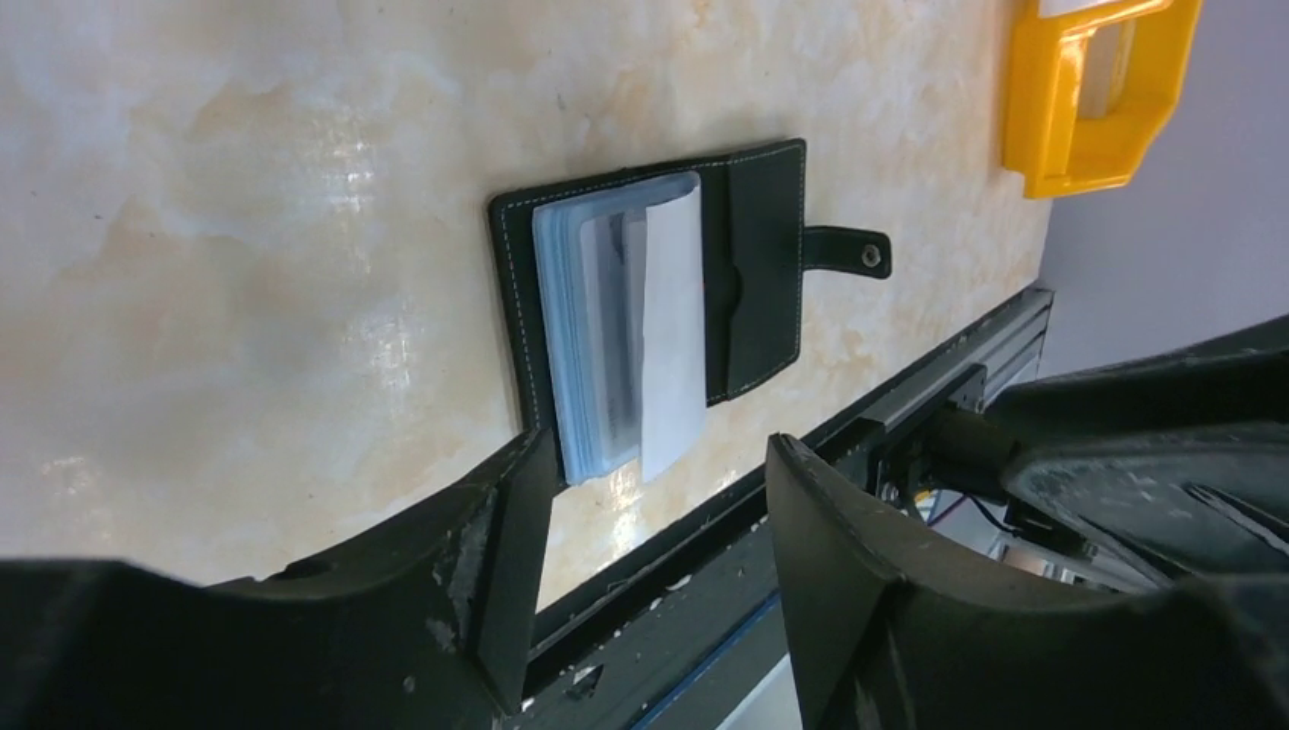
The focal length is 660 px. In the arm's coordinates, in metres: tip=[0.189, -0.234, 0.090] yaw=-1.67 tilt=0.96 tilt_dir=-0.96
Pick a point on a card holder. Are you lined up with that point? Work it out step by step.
Card holder: pixel (763, 247)
Spot straight below the gripper: (472, 377)
Offset right in the picture ≈ 0.132 m
Offset up in the picture ≈ 0.028 m
Picture right, in the arm's axes = (cos(yaw), sin(yaw)) = (cos(-1.67), sin(-1.67)) = (-0.099, -0.995)
Picture up, in the arm's axes = (-sin(yaw), cos(yaw)) = (0.995, -0.099)
Move = offset right * picture right + offset up * picture up = 0.132 * (-0.099, -0.995) + 0.028 * (0.995, -0.099) = (0.015, -0.134) m
Target = tip + move = (0.189, -0.234) + (0.015, -0.134) = (0.204, -0.368) m
Length of the move = sqrt(0.015^2 + (-0.134)^2) = 0.135 m
Lined up (within 0.02 m)? 0.135 >= 0.02, so no
